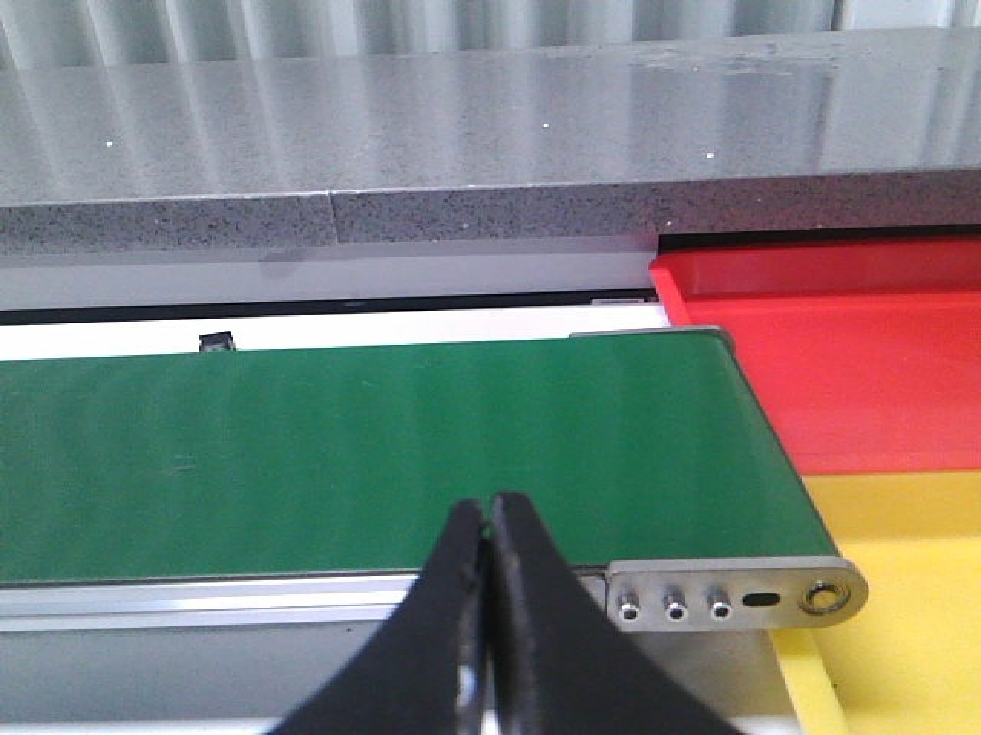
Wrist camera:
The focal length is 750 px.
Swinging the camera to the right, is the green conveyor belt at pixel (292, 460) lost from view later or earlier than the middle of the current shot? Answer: earlier
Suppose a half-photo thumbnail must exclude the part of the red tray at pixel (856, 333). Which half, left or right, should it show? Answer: left
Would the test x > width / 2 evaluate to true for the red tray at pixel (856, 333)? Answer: yes
